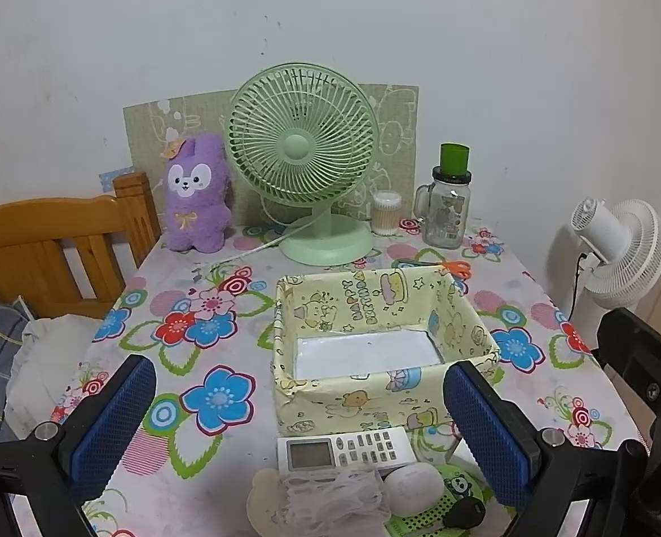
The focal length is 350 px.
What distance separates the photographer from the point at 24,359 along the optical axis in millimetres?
434

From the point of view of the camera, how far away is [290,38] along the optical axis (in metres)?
0.53

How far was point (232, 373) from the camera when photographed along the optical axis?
1.253 feet

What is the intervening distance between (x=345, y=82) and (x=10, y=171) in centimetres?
83.1

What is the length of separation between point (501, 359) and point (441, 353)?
0.09 meters

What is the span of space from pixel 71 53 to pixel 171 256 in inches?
19.90

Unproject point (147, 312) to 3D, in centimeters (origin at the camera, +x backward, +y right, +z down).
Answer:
(-47.3, -27.7, 6.9)

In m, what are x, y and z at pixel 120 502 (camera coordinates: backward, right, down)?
(-0.226, -0.190, 0.226)

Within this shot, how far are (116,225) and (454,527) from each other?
78.2 centimetres

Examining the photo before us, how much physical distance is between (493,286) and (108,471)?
21.89 inches

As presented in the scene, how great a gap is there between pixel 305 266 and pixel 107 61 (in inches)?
22.77

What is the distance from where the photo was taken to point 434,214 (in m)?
0.60

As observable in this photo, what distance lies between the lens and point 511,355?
39.3cm

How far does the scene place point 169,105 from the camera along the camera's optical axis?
571 mm

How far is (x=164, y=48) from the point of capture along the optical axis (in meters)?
0.51

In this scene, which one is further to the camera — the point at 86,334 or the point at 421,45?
the point at 421,45

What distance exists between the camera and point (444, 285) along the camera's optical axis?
1.261 ft

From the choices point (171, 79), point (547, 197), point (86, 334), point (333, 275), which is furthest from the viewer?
point (547, 197)

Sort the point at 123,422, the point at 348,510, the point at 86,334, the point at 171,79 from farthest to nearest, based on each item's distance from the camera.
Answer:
the point at 171,79, the point at 86,334, the point at 348,510, the point at 123,422

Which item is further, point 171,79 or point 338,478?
point 171,79

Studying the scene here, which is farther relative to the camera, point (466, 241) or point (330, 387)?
point (466, 241)

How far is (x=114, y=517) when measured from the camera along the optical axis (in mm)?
211

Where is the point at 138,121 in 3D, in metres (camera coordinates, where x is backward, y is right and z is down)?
(-0.577, -0.383, -0.298)
